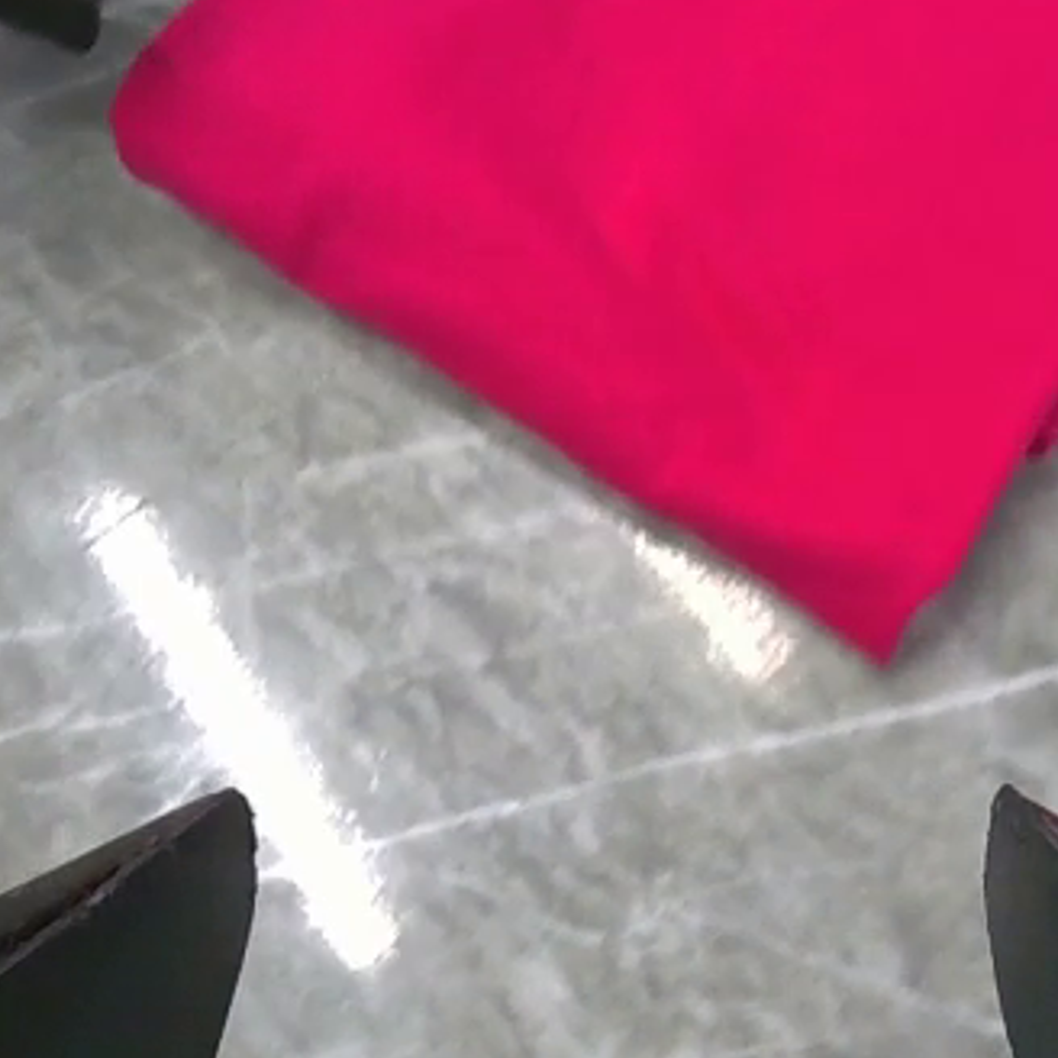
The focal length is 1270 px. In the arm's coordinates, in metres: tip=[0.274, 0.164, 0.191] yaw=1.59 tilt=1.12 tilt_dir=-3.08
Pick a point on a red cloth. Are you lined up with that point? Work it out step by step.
Red cloth: pixel (778, 201)
Spot straight below the gripper: (704, 910)
Offset right in the picture: about 0.023 m
Offset up in the picture: about 0.189 m
Picture right, in the arm's axes = (cos(yaw), sin(yaw)) = (cos(1.59), sin(1.59)) = (-0.019, 1.000)
Picture up, in the arm's axes = (-sin(yaw), cos(yaw)) = (-1.000, -0.019)
Move = offset right * picture right + offset up * picture up = 0.023 * (-0.019, 1.000) + 0.189 * (-1.000, -0.019) = (-0.189, 0.019) m
Target = tip + move = (0.274, 0.164) + (-0.189, 0.019) = (0.085, 0.183) m
Length of the move = sqrt((-0.189)^2 + 0.019^2) = 0.190 m
Lined up (within 0.02 m)? 0.190 >= 0.02, so no
